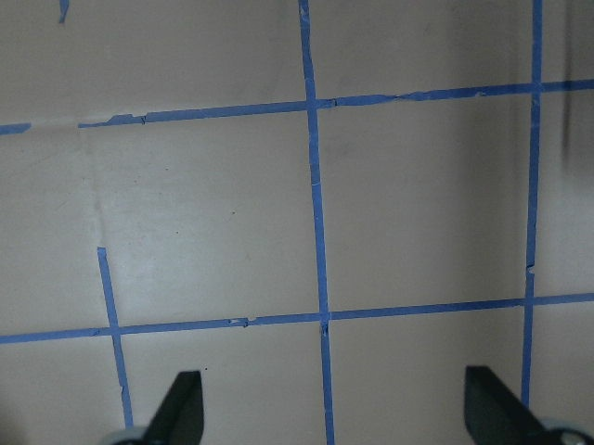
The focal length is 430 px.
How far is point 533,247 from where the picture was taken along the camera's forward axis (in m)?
0.49

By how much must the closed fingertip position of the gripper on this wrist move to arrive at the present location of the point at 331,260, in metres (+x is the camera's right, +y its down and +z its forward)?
(0.026, -0.016, 0.330)

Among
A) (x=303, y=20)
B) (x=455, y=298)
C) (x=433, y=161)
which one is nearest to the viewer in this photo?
(x=303, y=20)

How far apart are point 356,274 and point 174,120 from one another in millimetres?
262

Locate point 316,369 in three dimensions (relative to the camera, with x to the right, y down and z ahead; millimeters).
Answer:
(22, 176, 519)

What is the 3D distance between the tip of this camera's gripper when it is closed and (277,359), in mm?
372

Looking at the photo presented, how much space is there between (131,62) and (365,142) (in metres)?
0.26

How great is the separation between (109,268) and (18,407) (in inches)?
8.62

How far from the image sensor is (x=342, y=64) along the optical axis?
0.45 m

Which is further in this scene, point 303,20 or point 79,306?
point 79,306

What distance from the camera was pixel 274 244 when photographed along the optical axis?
1.593 ft

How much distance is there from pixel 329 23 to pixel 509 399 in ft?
1.33

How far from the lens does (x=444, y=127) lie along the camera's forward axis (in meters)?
0.46

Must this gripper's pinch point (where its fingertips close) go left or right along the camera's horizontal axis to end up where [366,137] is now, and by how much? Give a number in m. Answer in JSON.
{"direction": "right", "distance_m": 0.061}

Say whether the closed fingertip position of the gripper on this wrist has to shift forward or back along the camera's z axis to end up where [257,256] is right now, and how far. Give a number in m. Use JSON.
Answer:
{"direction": "forward", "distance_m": 0.328}

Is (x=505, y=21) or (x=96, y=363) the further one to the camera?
(x=96, y=363)

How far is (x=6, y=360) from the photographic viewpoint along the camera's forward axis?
510 millimetres

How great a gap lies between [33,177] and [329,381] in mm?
409

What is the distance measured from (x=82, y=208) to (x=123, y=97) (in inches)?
5.10

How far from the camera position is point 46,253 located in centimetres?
48.5

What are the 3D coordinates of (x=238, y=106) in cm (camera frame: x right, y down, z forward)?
(-6.3, -12.4, 45.4)

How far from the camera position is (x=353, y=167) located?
1.538 feet

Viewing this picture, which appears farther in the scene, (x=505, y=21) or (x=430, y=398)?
(x=430, y=398)

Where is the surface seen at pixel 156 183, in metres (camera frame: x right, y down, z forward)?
(-0.154, -0.044, 0.470)

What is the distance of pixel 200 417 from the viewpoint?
0.14m

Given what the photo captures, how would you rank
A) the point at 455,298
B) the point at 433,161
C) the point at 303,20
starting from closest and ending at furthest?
1. the point at 303,20
2. the point at 433,161
3. the point at 455,298

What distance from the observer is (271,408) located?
0.53 metres
